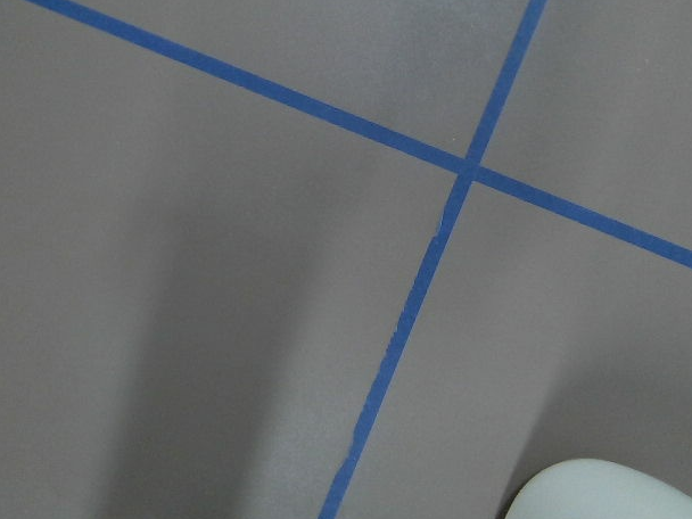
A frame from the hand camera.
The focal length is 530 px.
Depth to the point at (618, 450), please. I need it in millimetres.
333
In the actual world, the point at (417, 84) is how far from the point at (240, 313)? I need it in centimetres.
18.0
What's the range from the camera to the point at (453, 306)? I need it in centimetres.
33.0
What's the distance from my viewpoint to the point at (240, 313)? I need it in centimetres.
32.9
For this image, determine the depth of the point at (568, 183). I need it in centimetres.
32.8
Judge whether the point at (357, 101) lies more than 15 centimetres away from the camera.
yes
